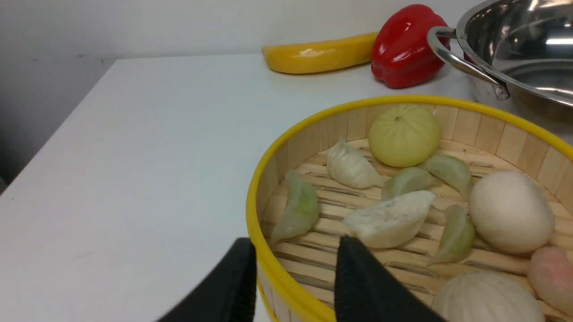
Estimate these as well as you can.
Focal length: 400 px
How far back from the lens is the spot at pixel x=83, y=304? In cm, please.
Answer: 24.8 cm
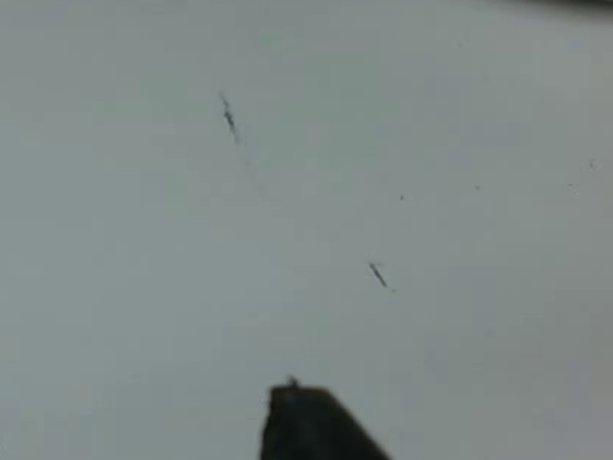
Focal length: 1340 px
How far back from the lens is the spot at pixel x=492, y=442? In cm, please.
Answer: 27.9 cm
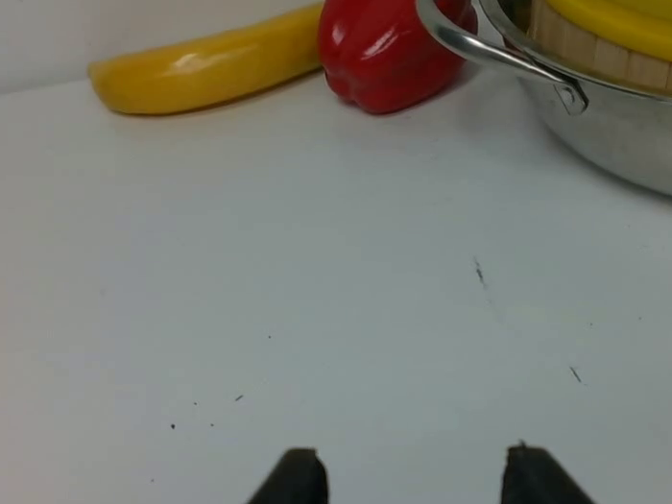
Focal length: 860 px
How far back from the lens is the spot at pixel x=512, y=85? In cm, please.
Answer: 47.3 cm
